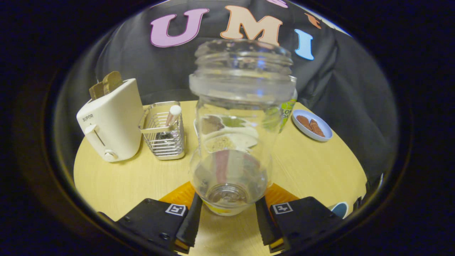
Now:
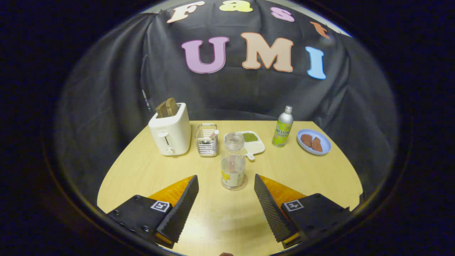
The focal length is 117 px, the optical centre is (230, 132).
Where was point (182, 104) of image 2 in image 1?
[130, 80]
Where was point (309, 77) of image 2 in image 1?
[297, 56]
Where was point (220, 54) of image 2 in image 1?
[194, 25]
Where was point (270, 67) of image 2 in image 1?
[254, 39]
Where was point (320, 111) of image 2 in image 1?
[306, 92]
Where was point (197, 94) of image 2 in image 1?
[158, 71]
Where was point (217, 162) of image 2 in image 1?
[187, 168]
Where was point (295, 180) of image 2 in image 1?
[311, 180]
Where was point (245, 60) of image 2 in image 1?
[224, 30]
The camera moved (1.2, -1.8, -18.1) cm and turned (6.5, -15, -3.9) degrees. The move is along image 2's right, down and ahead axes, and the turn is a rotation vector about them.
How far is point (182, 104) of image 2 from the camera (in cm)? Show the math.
In image 1: (130, 80)
Lens distortion: too large to triangulate
Estimated depth: about 45.8 cm
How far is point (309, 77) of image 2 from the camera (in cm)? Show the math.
In image 1: (297, 56)
Lens distortion: too large to triangulate
Estimated depth: about 59.5 cm
